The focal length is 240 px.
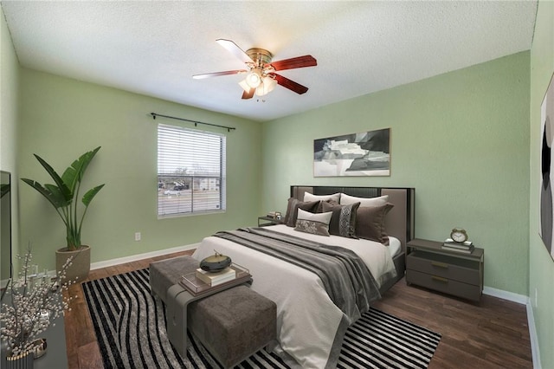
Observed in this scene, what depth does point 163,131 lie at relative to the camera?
4.07 metres

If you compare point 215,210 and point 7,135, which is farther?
point 215,210

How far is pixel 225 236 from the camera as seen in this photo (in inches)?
116

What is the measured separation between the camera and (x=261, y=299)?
1780 mm

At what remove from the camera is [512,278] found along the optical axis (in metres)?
2.54

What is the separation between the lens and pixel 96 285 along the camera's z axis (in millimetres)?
2855

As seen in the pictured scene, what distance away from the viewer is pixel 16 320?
1.11 m

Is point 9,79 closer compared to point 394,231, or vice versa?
point 9,79

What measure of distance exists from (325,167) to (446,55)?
2164 mm

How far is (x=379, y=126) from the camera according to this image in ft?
11.6

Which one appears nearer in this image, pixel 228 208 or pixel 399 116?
pixel 399 116

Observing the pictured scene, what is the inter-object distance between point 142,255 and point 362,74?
4.14 meters

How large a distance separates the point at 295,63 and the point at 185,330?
224cm

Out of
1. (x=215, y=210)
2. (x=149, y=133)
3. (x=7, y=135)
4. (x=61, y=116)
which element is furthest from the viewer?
(x=215, y=210)

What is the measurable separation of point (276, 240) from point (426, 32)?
2463 millimetres

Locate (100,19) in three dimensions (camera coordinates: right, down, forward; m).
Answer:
(-1.48, -1.38, 2.03)

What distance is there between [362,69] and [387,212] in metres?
1.78

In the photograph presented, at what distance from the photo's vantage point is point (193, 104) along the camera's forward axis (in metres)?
4.23

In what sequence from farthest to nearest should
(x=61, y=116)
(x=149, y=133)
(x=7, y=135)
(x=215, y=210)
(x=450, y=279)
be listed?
1. (x=215, y=210)
2. (x=149, y=133)
3. (x=61, y=116)
4. (x=450, y=279)
5. (x=7, y=135)

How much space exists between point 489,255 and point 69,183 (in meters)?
4.99

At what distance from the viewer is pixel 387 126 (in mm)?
3457

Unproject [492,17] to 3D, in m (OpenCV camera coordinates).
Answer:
(1.75, -1.35, 1.97)

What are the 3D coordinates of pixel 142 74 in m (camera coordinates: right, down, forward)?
(-1.71, -1.39, 3.07)
